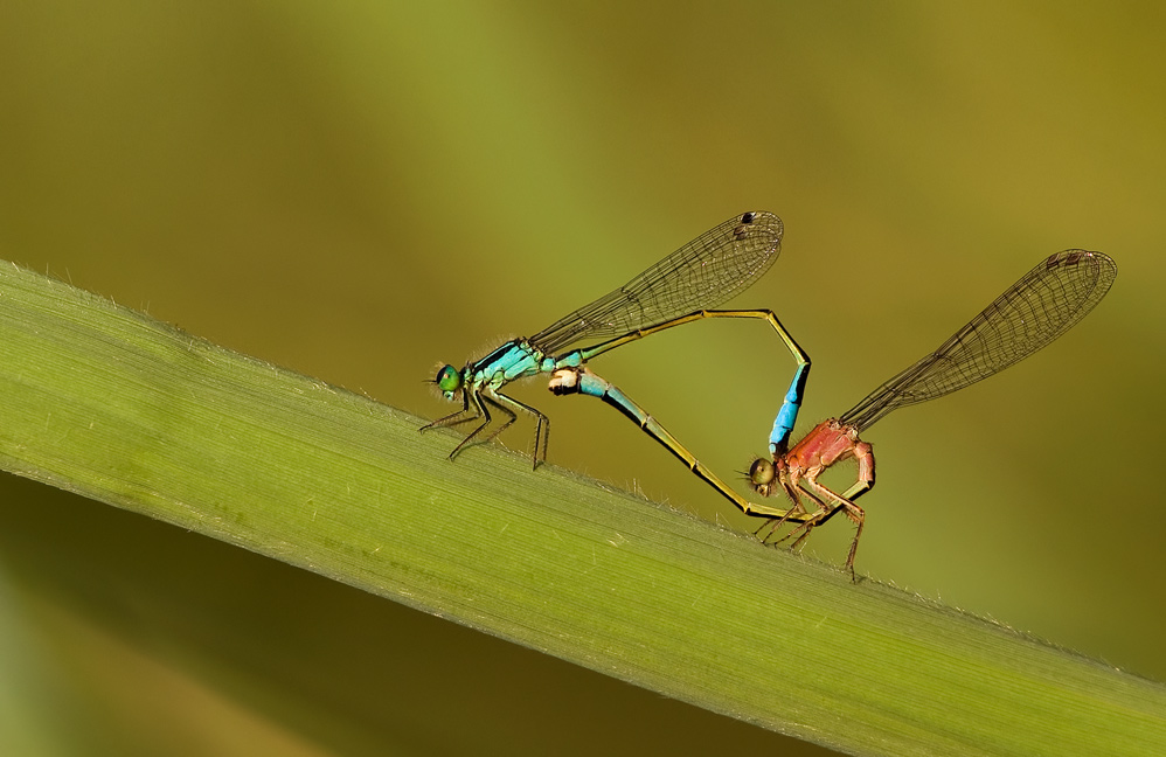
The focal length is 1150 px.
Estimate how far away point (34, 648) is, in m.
0.041
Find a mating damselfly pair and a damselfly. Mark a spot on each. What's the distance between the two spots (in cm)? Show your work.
Mating damselfly pair: at (730, 278), depth ≈ 7.2 cm
Damselfly: at (931, 380), depth ≈ 6.5 cm
Gap across the image ≈ 1.2 cm
Depth gap = 7.2 - 6.5 = 0.7 cm
Distance = √(gap across the image² + depth gap²) = √(1.2² + 0.7²) = 1.4 cm
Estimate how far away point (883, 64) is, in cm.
6.7
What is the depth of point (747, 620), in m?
0.040
